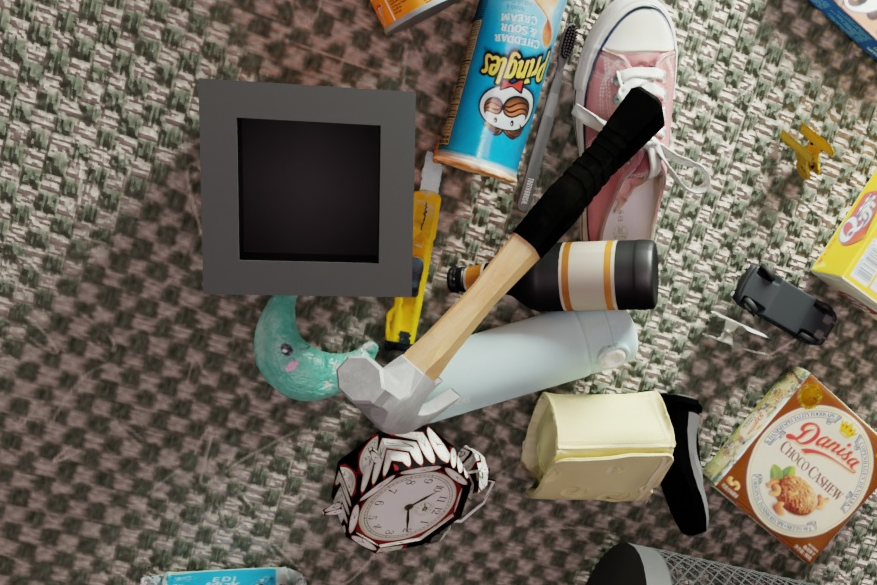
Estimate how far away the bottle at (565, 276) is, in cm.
79.1
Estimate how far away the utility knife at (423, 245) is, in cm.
80.6
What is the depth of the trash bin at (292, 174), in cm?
69.9
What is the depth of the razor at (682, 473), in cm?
88.2
